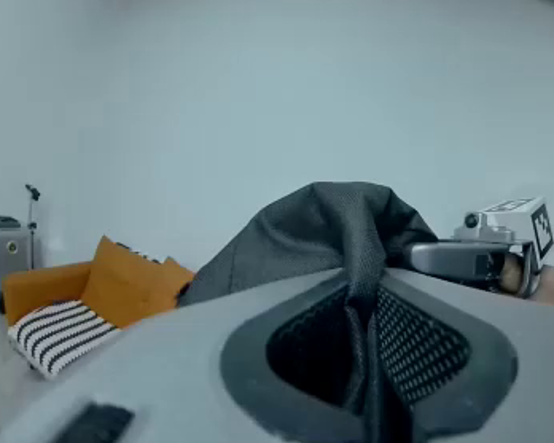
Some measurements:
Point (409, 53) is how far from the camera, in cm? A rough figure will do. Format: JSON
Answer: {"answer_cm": 79}
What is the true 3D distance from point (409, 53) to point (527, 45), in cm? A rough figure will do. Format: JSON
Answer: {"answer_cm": 72}
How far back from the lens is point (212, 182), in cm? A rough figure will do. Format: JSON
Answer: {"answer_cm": 115}
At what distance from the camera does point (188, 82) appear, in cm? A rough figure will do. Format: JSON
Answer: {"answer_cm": 115}
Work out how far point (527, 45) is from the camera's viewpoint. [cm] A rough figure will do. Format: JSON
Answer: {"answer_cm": 55}
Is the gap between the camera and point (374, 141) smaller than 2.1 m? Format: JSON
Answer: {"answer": true}
